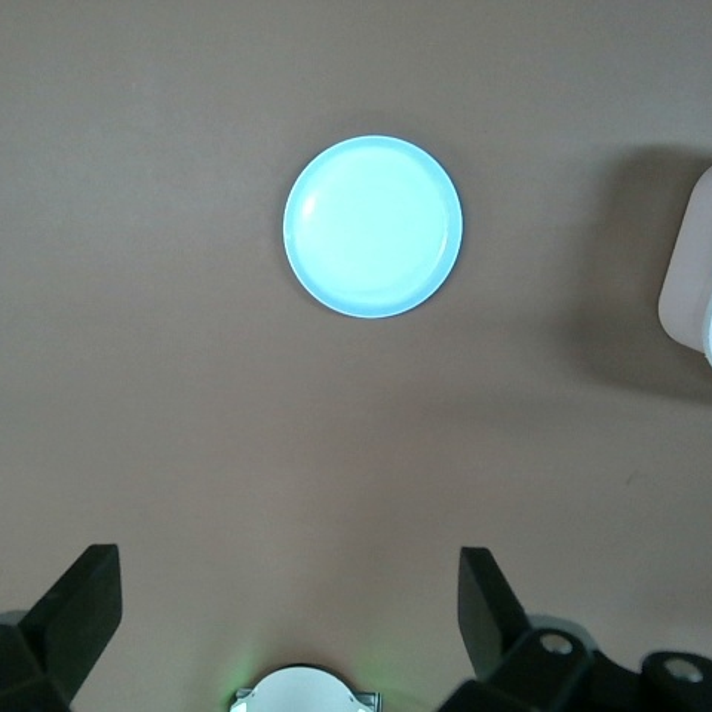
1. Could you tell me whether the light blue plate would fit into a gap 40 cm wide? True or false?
true
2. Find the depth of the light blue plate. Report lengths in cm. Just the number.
60.3
